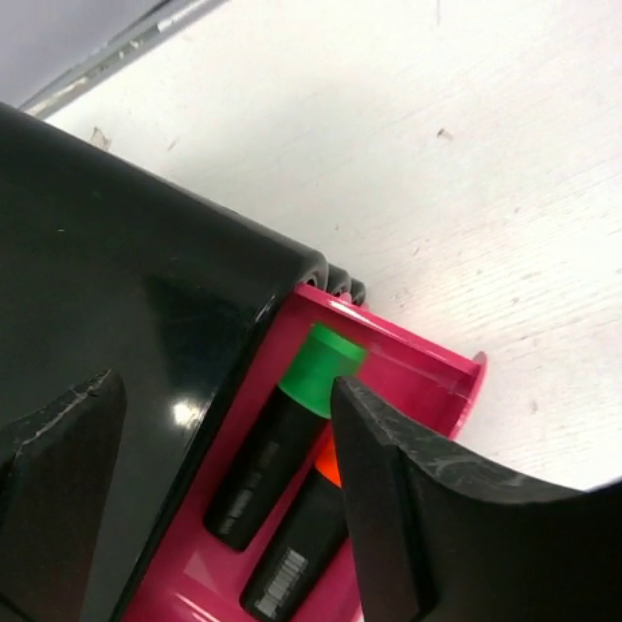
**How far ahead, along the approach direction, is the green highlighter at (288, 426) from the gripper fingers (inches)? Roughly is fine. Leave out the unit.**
1

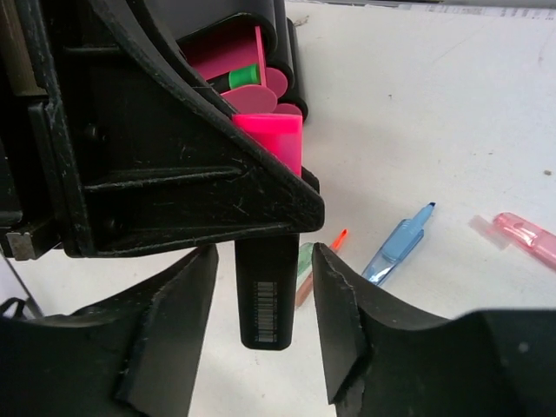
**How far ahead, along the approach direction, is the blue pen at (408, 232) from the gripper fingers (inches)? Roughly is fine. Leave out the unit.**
5

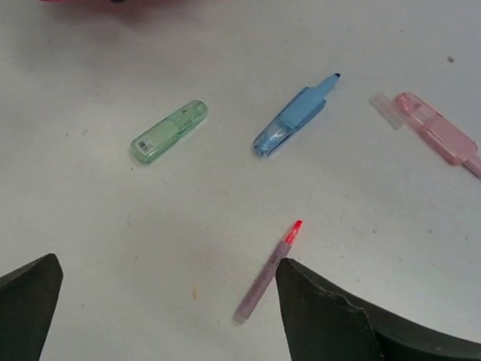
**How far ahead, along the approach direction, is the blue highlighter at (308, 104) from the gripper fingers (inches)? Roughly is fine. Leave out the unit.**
10

